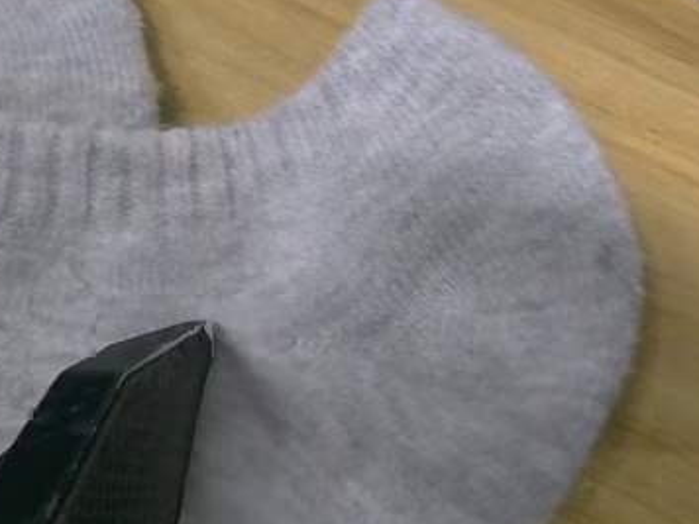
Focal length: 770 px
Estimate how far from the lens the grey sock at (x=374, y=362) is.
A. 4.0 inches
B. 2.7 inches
A
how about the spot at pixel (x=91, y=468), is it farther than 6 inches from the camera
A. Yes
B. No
B
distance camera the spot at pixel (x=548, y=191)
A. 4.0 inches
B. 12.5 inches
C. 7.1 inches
A
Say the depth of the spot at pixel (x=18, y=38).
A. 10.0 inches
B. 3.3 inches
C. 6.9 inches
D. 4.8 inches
D
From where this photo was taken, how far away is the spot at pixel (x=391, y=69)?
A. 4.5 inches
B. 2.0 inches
A
